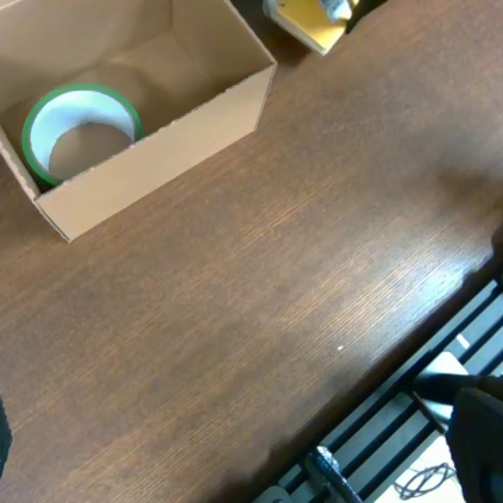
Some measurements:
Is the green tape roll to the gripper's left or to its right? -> left
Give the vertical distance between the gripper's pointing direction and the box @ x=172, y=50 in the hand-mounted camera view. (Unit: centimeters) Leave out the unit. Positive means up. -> 5.5
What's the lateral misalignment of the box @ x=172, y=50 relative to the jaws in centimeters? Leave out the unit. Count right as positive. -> -5.8
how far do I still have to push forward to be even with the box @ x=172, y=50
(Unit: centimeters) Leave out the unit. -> 39.5
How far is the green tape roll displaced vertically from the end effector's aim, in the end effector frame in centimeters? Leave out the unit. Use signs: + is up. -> 1.8
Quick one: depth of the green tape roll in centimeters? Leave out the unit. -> 37.0
